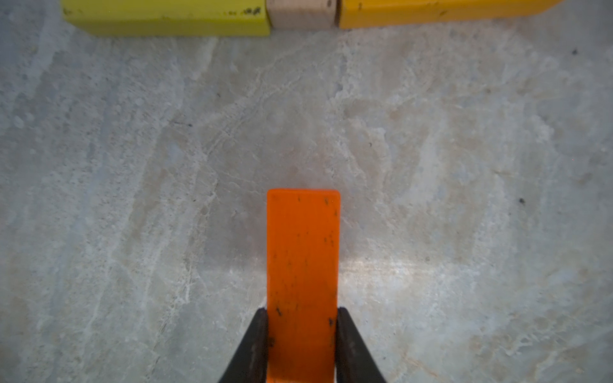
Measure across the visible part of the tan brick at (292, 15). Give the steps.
Real size ≈ 2.9 cm
Edge pixels: (268, 15), (336, 15)
Size in pixels = 336 − 268 = 68 px
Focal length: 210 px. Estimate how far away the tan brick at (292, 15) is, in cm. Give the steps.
Distance from the camera = focal length × real size ÷ size in pixels = 210 × 2.9 ÷ 68 = 9.0 cm
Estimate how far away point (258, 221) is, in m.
0.12
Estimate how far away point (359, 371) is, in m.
0.06
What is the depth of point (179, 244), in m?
0.13
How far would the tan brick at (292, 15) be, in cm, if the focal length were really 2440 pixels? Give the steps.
Distance from the camera = focal length × real size ÷ size in pixels = 2440 × 2.9 ÷ 68 = 104.1 cm
